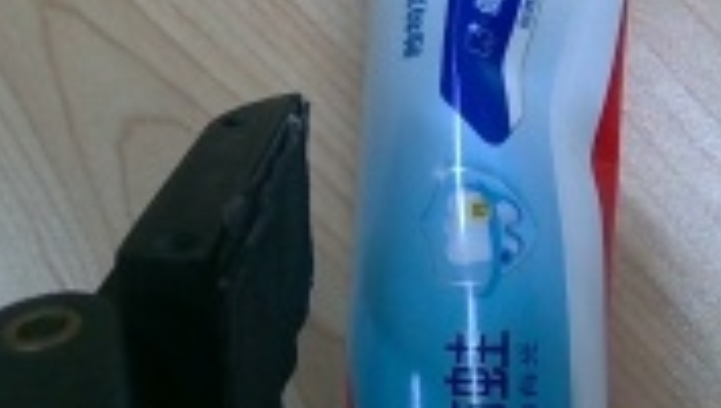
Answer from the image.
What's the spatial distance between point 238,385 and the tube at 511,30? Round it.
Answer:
Approx. 6 centimetres.
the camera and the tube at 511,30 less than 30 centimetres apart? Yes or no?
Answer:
Yes.
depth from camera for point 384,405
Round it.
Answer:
Approx. 11 centimetres.
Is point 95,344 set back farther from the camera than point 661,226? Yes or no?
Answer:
No.
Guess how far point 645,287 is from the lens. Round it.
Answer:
Approx. 14 centimetres.
